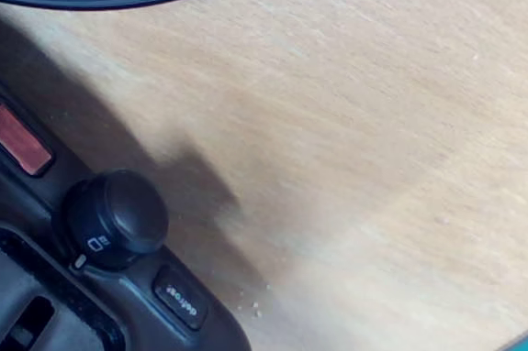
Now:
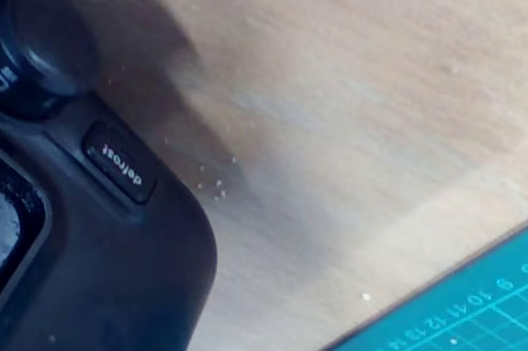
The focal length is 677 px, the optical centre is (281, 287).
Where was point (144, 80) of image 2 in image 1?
[197, 227]
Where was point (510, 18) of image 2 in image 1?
[486, 186]
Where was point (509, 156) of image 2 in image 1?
[496, 286]
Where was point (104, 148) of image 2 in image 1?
[168, 287]
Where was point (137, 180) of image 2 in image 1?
[192, 312]
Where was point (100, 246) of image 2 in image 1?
out of view
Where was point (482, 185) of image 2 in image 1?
[476, 309]
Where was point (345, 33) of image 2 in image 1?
[358, 195]
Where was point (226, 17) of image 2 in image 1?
[264, 183]
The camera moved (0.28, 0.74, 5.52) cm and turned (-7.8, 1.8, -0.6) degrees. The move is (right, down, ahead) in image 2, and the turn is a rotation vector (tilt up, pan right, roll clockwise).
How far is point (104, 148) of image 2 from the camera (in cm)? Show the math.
Same point in image 1: (168, 287)
Lens distortion: small
Corrected for the turn = (168, 287) rotated by (7.8, -1.8, 0.6) degrees = (145, 193)
Disparity in y = 193 - 148 = 45 px
Pixels from centre = 193 - 287 = -94 px
Depth = (focal length * move down - pixels from centre * move ahead) / disparity = (677 * 0.74 - (-94) * 5.52) / 45 = (500.98 - (-518.88)) / 45 = 1019.86 / 45 = 22.7 cm
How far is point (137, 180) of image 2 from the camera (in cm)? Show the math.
Same point in image 1: (192, 312)
Lens distortion: small
Corrected for the turn = (192, 312) rotated by (7.8, -1.8, 0.6) degrees = (170, 218)
Disparity in y = 218 - 180 = 38 px
Pixels from centre = 218 - 287 = -69 px
Depth = (focal length * move down - pixels from centre * move ahead) / disparity = (677 * 0.74 - (-69) * 5.52) / 38 = (500.98 - (-380.88)) / 38 = 881.86 / 38 = 23.2 cm
